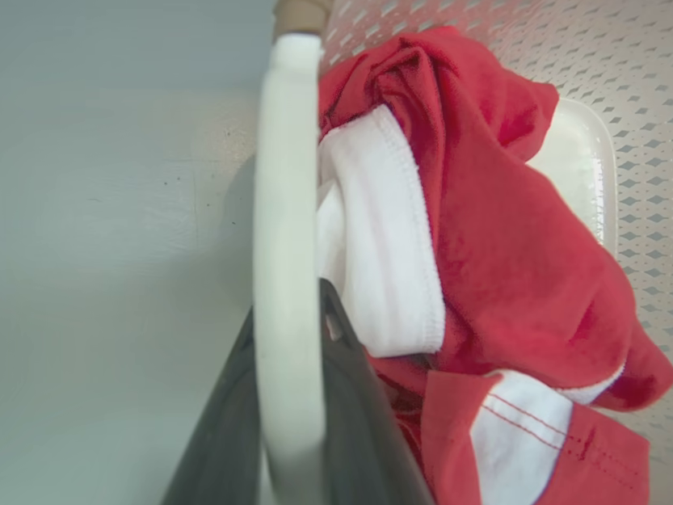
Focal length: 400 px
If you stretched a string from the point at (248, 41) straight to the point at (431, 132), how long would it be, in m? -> Roughly 0.159 m.
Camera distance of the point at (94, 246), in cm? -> Roughly 21.1 cm.
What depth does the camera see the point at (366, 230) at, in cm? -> Roughly 12.5 cm.
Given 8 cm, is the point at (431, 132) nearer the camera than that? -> Nope.
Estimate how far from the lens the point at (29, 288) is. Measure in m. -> Roughly 0.199 m.
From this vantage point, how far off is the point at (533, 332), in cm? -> Roughly 12.7 cm.
